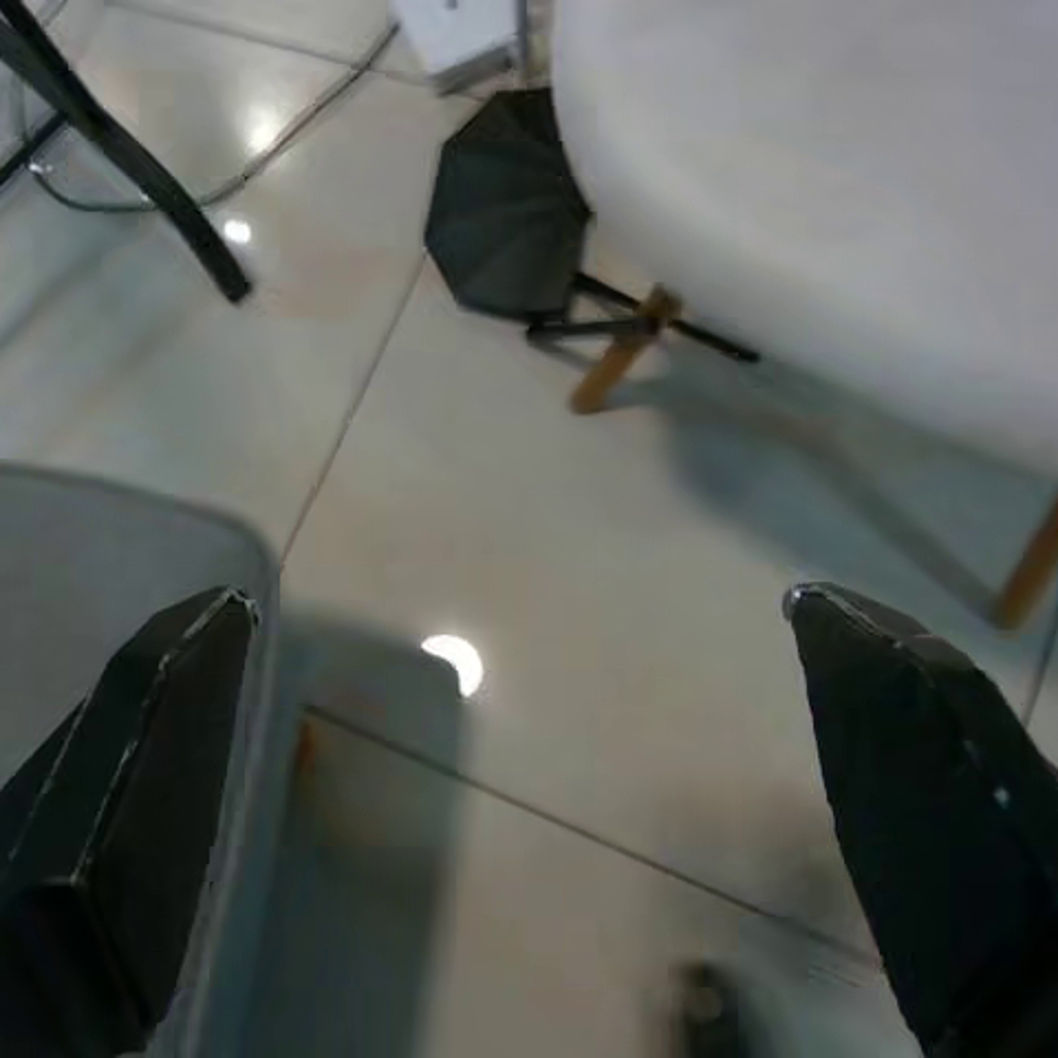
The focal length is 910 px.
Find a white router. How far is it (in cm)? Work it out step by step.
Position in the image: (463, 42)
Opposite edges: (411, 46), (523, 46)
Size in pixels = 523 - 411 = 112 px
Actual size ≈ 11.3 cm
Distance from the camera = focal length · actual size / size in pixels = 910 · 11.3 / 112 = 91.8 cm
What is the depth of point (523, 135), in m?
0.874
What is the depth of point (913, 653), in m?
0.086
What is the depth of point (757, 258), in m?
0.383
